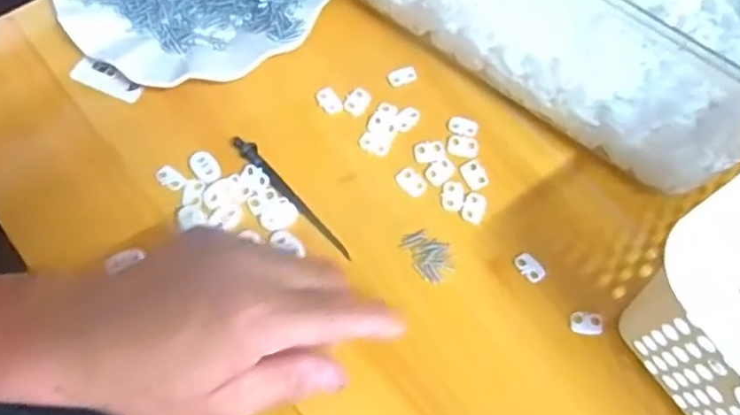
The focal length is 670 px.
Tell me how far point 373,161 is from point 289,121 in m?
0.061

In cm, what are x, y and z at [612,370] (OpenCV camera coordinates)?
(13.7, 9.2, 37.6)

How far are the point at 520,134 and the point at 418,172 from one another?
0.073 meters

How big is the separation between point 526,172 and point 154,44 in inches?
10.07

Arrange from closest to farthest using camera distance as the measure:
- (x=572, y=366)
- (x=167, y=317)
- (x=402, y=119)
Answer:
(x=167, y=317), (x=572, y=366), (x=402, y=119)

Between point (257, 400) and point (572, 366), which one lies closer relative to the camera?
point (257, 400)

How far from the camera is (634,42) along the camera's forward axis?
41.2 cm

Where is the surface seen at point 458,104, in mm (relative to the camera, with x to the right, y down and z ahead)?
(58, -67, 440)

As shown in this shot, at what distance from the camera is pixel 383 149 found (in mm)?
429

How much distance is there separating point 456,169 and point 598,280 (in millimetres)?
109

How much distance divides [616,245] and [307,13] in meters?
0.247

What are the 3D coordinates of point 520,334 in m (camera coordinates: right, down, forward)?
(0.086, 0.073, 0.383)

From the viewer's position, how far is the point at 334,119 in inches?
17.29

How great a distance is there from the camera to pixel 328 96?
44.3 cm

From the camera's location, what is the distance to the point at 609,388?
372 millimetres

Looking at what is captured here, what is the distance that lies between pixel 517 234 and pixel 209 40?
24.2 cm

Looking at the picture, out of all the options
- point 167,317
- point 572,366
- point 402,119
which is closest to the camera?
point 167,317

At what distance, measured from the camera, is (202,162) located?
0.417 meters

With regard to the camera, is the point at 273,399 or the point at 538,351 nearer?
the point at 273,399

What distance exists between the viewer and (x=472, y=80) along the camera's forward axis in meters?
0.444

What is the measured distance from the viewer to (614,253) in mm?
404

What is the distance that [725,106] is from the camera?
389 mm
